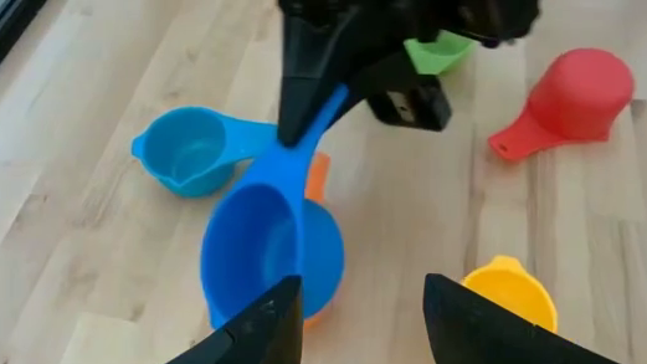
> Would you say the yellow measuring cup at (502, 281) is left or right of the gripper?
right
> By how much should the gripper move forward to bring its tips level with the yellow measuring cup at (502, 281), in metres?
0.153 metres
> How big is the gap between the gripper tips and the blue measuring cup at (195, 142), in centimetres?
29.0 centimetres
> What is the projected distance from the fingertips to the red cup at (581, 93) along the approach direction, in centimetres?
25.0 centimetres
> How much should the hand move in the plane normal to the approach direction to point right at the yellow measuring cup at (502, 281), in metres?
right 0.111 metres, then down 0.075 metres
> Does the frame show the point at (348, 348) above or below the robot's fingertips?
below
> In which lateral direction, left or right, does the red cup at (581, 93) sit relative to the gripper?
right
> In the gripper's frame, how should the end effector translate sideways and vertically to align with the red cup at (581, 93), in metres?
right 0.199 metres, then up 0.047 metres
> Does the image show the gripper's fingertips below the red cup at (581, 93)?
yes
